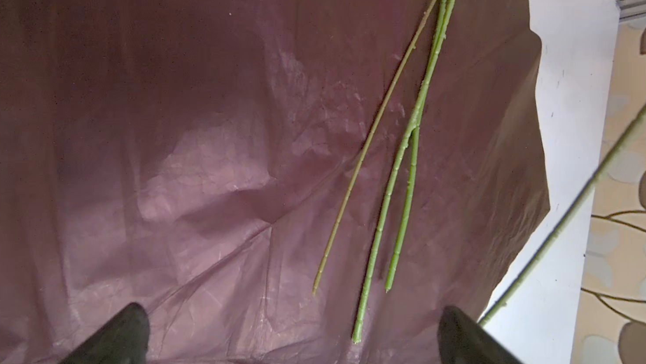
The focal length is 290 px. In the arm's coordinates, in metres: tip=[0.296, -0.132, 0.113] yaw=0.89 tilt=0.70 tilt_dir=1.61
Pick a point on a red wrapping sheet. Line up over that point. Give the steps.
Red wrapping sheet: at (135, 57)
Where the gripper would land: (201, 241)
Gap right in the image ≈ -0.035 m
Gap up in the image ≈ 0.099 m
Image right, in the arm's axes = (cos(yaw), sin(yaw)) = (cos(0.89), sin(0.89)) = (0.629, 0.777)
Image up, in the arm's axes = (-sin(yaw), cos(yaw)) = (-0.777, 0.629)
Move = gap right · image right + gap up · image up = -0.035 · (0.629, 0.777) + 0.099 · (-0.777, 0.629) = (-0.099, 0.035) m
New position = tip + move = (0.296, -0.132) + (-0.099, 0.035) = (0.197, -0.097) m
Distance to move = √((-0.099)² + 0.035²) = 0.105 m
Lined up before the move (within 0.02 m)? 0.105 ≥ 0.02, so no
